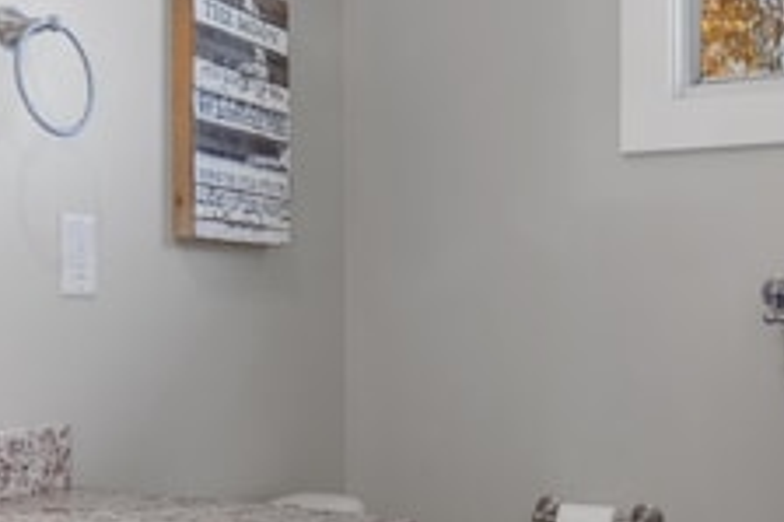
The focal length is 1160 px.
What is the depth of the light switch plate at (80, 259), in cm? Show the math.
Edge pixels: (78, 212), (78, 296)
Actual size ≈ 12.9 cm
Size in the image = 296 − 212 = 84 px
Depth = focal length × actual size / size in the image = 1160 × 12.9 / 84 = 178.1 cm
